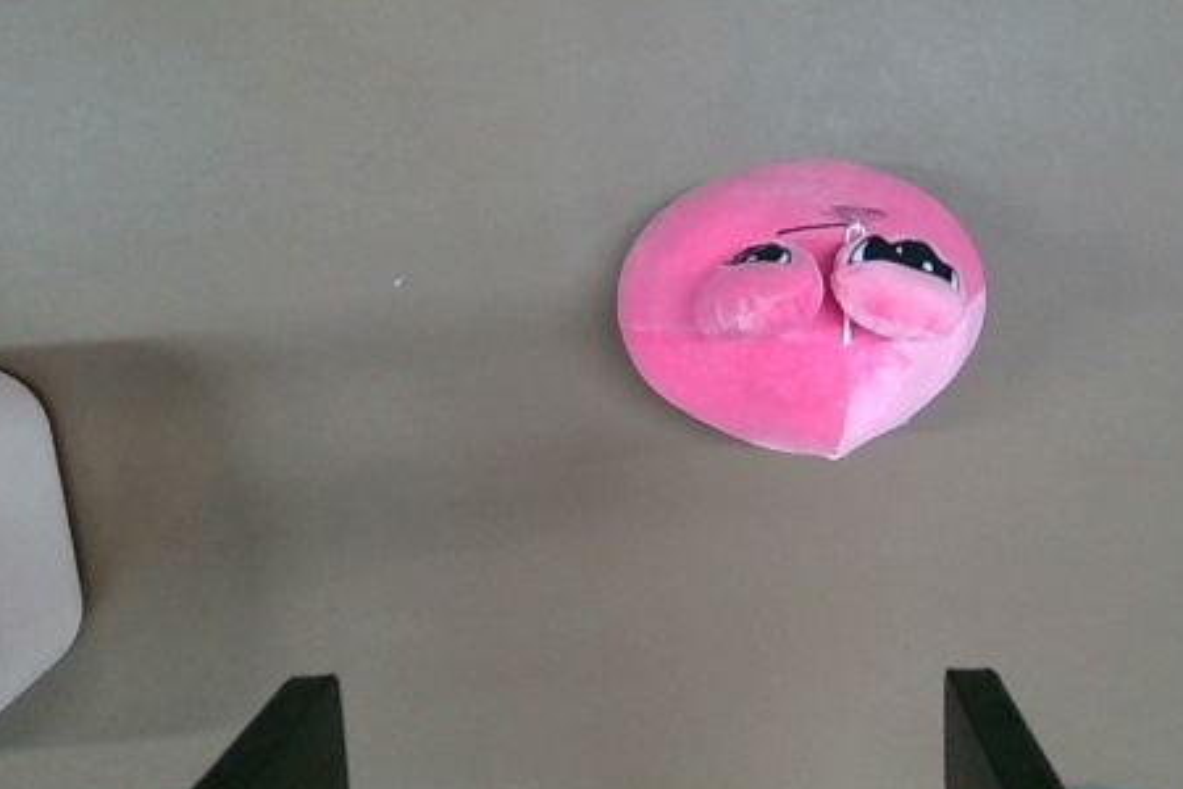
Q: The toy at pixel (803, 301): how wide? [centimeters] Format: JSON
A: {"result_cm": 17.3}
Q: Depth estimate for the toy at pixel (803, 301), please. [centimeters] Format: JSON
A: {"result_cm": 41.8}
